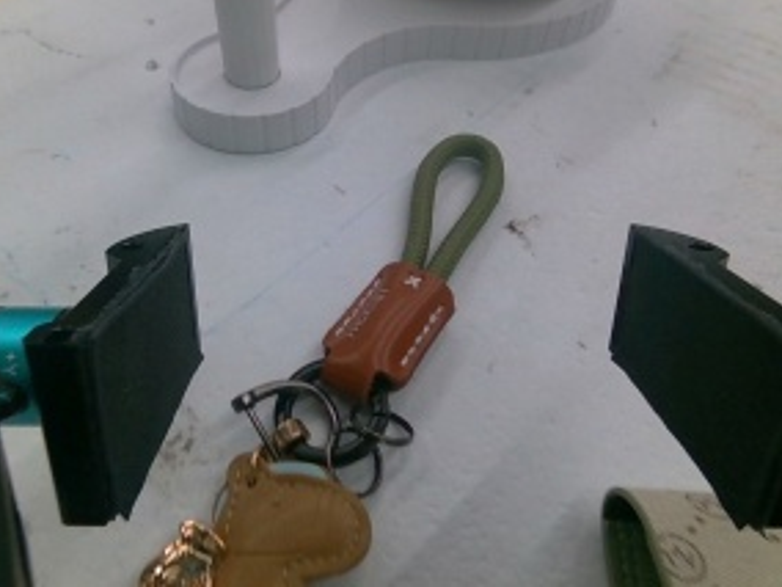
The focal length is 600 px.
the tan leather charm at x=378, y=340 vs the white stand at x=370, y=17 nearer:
tan leather charm
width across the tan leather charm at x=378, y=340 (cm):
2.3
